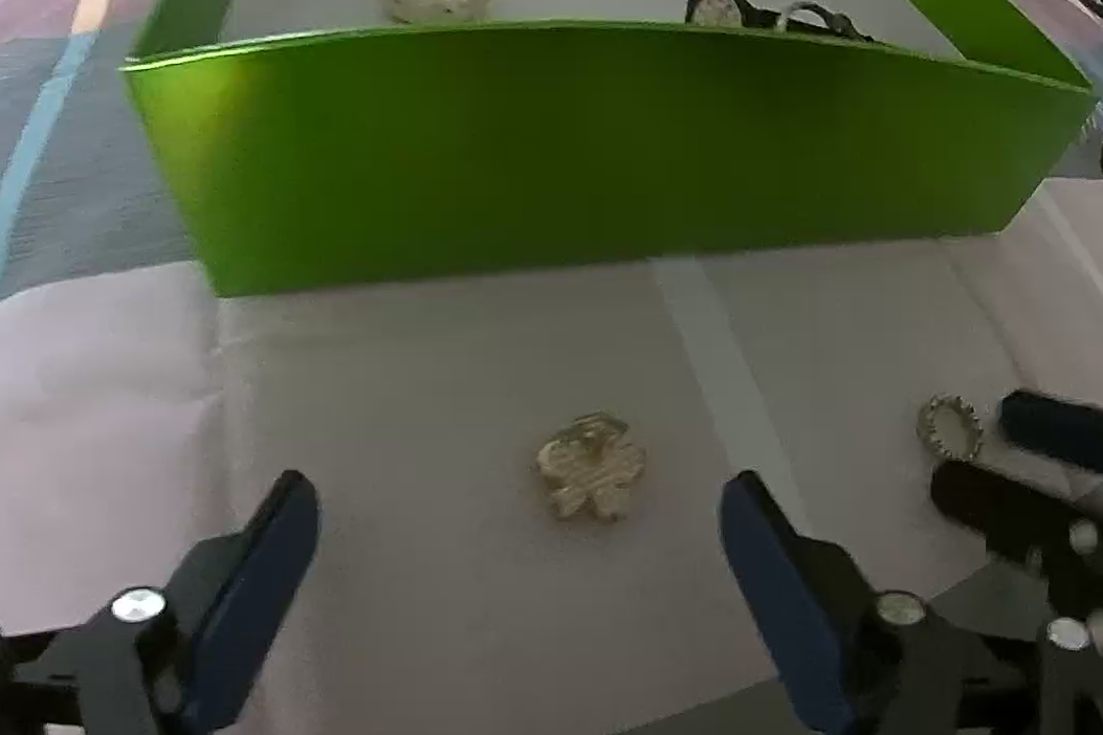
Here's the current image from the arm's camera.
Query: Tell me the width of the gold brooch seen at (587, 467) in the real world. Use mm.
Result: About 22 millimeters.
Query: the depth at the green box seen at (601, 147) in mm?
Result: About 132 millimeters.
